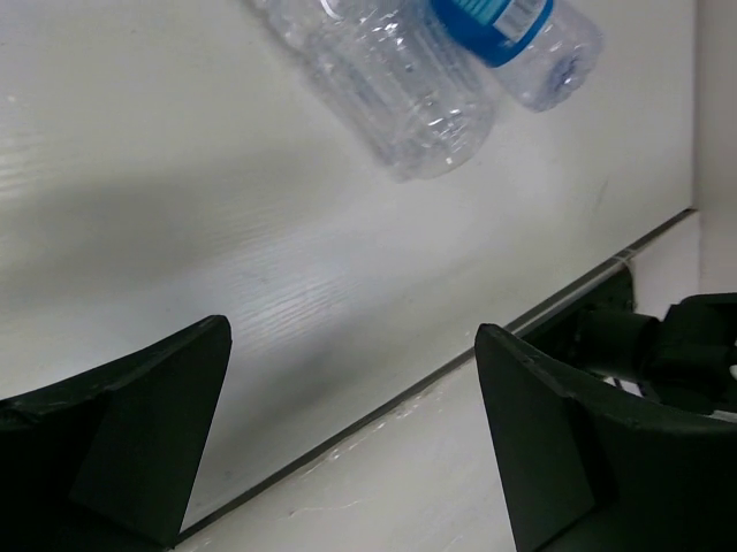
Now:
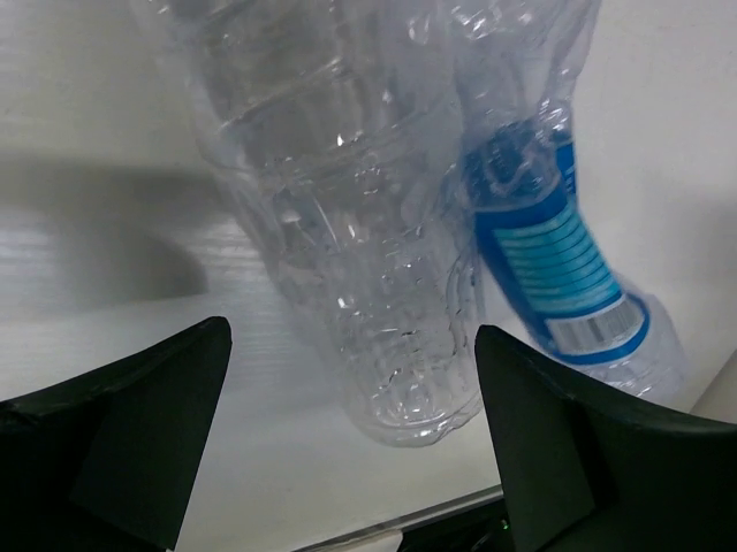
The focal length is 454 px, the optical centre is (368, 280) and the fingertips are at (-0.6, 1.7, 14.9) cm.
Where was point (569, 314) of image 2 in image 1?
[502, 8]
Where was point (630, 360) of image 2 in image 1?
[555, 16]
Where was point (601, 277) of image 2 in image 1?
out of view
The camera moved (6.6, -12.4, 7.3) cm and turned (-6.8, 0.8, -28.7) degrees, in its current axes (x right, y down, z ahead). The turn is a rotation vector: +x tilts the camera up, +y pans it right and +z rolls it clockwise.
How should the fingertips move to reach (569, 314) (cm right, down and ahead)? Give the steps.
Same point in image 1: (502, 8)
Lens distortion: small
With the camera's turn undone = (502, 8) rotated by (6.8, -0.8, 28.7) degrees = (640, 40)
Parallax in y = 40 - 314 = -274 px
Pixels from centre = 40 - 280 = -240 px
Depth = (focal length * move down - pixels from centre * move ahead) / parallax = (454 * (-12.4) - (-240) * 7.3) / (-274) = (-5629.6 - (-1752)) / (-274) = -3877.6 / (-274) = 14.2 cm
Right of the camera = (x - centre x) * depth / focal length = (569 - 368) * 14.2 / 454 = 6.3 cm
Down from the camera = (y - centre y) * depth / focal length = (314 - 280) * 14.2 / 454 = 1.1 cm
Offset = (right, down, depth) - fingertips = (6.3, 1.1, 14.2) - (-0.6, 1.7, 14.9) = (6.9, -0.6, -0.7) cm
Is that point where the fingertips would close? no
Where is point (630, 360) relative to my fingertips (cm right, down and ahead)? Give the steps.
Same point in image 1: (555, 16)
Lens distortion: small
With the camera's turn undone = (555, 16) rotated by (6.8, -0.8, 28.7) degrees = (683, 76)
Parallax in y = 76 - 360 = -284 px
Pixels from centre = 76 - 280 = -204 px
Depth = (focal length * move down - pixels from centre * move ahead) / parallax = (454 * (-12.4) - (-204) * 7.3) / (-284) = (-5629.6 - (-1489.2)) / (-284) = -4140.4 / (-284) = 14.6 cm
Right of the camera = (x - centre x) * depth / focal length = (630 - 368) * 14.6 / 454 = 8.4 cm
Down from the camera = (y - centre y) * depth / focal length = (360 - 280) * 14.6 / 454 = 2.6 cm
Offset = (right, down, depth) - fingertips = (8.4, 2.6, 14.6) - (-0.6, 1.7, 14.9) = (9.0, 0.9, -0.3) cm
Is that point where the fingertips would close? no
